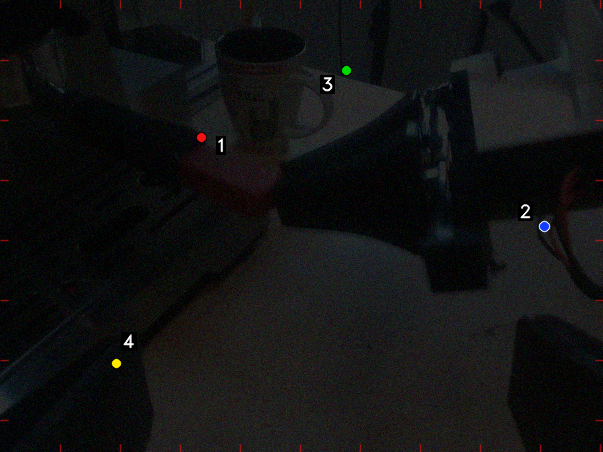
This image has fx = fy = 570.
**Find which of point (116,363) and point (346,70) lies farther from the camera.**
point (346,70)

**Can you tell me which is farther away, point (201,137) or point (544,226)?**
point (544,226)

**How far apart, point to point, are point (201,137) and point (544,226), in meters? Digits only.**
0.318

